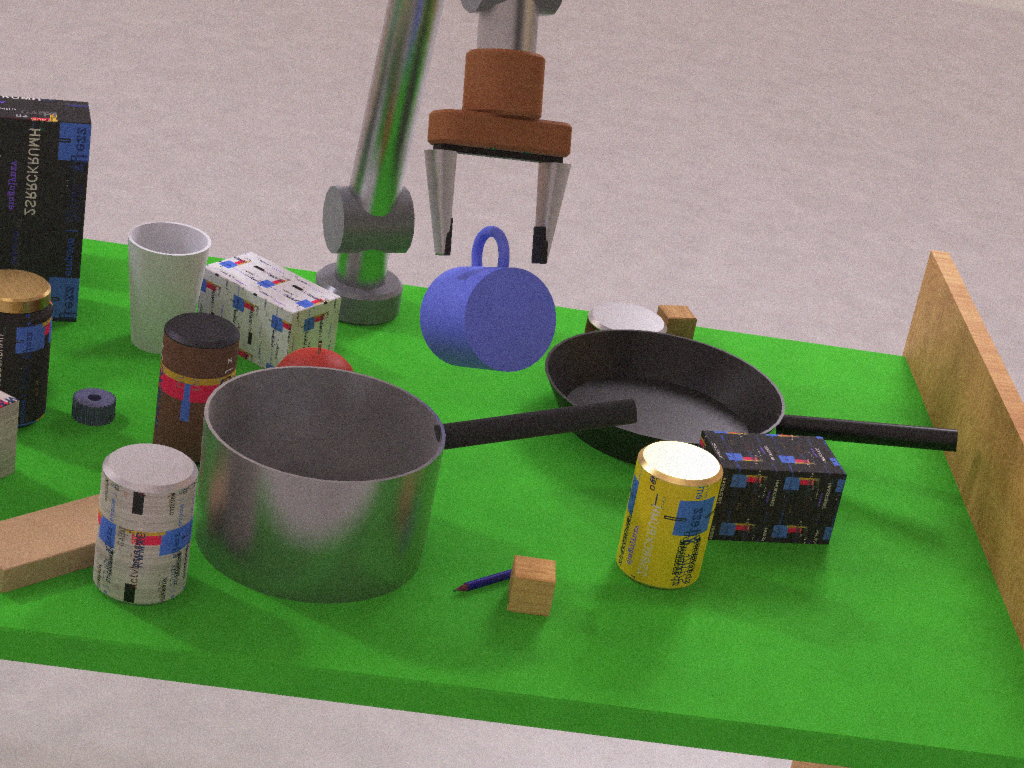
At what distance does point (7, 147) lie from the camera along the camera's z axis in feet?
6.550

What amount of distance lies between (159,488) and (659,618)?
43.9cm

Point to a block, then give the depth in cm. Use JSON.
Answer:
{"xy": [531, 585], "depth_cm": 174.1}

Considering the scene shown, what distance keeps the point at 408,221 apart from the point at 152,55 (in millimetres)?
2910

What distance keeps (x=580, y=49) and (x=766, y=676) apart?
12.886 feet

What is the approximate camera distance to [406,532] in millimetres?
1730

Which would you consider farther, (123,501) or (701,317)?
(701,317)

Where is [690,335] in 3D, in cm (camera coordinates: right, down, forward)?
(19.1, -5.2, 227.6)

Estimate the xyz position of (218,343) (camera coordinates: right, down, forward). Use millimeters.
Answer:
(-254, -35, 1835)

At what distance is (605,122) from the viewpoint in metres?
5.015

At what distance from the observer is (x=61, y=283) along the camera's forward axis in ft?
6.803

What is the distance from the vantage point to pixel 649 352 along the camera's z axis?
2186 mm

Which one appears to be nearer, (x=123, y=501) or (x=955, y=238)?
(x=123, y=501)

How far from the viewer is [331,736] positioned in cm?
271.0

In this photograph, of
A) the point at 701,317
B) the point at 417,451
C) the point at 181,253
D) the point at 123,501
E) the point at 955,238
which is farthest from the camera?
the point at 955,238

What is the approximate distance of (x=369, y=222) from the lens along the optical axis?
2151 millimetres

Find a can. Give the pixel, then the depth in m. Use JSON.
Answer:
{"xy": [192, 377], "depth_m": 1.841}

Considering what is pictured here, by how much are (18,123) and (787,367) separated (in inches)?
33.09

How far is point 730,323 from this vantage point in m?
4.082
